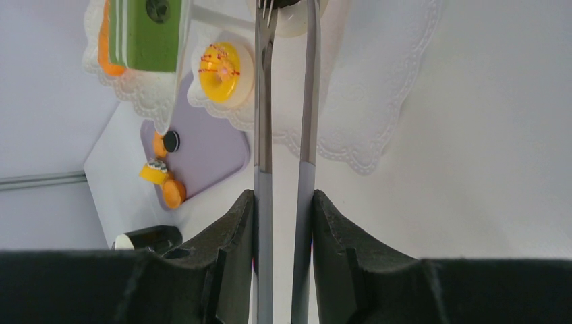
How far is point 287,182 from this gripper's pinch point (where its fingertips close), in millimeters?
303

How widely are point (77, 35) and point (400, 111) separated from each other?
0.607 meters

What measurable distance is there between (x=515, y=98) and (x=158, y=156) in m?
0.640

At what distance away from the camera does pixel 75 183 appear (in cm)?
96.9

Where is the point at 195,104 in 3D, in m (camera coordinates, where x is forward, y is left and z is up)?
(0.353, 0.112, 0.069)

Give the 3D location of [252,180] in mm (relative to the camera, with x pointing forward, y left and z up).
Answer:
(496, 61, -31)

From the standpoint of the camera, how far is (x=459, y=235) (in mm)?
316

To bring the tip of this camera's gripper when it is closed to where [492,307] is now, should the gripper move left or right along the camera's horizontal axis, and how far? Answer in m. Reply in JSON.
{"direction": "right", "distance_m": 0.024}

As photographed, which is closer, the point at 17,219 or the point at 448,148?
the point at 448,148

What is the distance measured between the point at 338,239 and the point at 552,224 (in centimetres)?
29.8

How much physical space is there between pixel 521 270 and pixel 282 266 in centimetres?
46.7

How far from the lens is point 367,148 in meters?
0.365

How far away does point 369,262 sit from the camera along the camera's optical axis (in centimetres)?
6.5

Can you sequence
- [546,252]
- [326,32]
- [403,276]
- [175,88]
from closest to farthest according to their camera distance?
[403,276]
[175,88]
[546,252]
[326,32]

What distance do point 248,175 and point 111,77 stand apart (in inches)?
11.82

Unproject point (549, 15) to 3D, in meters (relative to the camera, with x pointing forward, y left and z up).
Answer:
(0.260, -0.235, 0.132)

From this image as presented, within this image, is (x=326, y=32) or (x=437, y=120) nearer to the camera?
(x=437, y=120)

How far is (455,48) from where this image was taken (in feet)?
0.997

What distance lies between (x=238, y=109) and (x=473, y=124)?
0.247 metres

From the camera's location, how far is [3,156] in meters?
0.749

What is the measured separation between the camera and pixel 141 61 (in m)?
0.166

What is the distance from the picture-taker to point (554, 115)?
263 millimetres

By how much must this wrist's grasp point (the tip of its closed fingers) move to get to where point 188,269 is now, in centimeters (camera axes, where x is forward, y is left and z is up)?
(-10.6, 1.3, 0.1)

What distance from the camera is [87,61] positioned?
242mm

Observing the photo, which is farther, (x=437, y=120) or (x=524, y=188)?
(x=437, y=120)

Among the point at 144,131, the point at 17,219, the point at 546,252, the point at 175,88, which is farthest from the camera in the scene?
the point at 17,219

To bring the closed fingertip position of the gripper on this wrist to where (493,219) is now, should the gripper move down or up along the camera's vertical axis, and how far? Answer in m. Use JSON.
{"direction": "down", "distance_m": 0.042}
